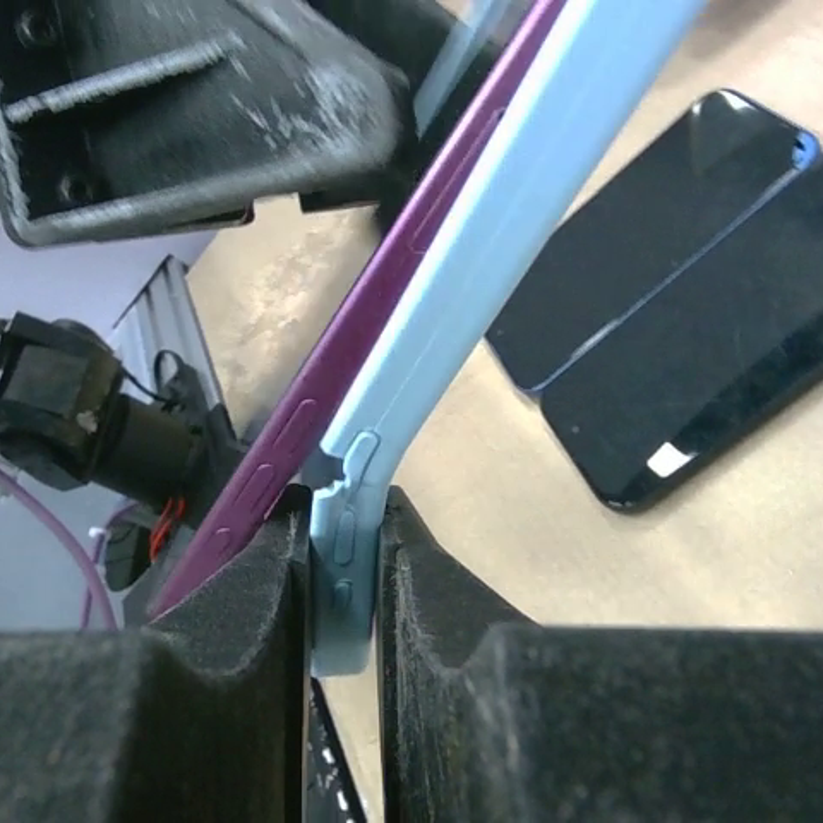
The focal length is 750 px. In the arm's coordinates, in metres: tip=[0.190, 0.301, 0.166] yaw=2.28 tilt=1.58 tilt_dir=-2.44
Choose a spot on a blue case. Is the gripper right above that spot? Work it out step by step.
Blue case: at (504, 223)
Where the gripper would land: (685, 688)
Error right in the picture ≈ 0.063 m, after correcting for the viewing angle (in raw pixels, the point is left of the landing spot)
Error up in the picture ≈ -0.004 m
Picture right, in the arm's axes = (cos(yaw), sin(yaw)) = (cos(2.28), sin(2.28)) = (-0.651, 0.759)
Picture up, in the arm's axes = (-sin(yaw), cos(yaw)) = (-0.759, -0.651)
Move = error right × picture right + error up × picture up = 0.063 × (-0.651, 0.759) + (-0.004) × (-0.759, -0.651) = (-0.038, 0.050) m
Target = tip + move = (0.190, 0.301) + (-0.038, 0.050) = (0.152, 0.351) m
Length of the move = √((-0.038)² + 0.050²) = 0.063 m
Lined up (within 0.02 m)? 0.063 ≥ 0.02, so no
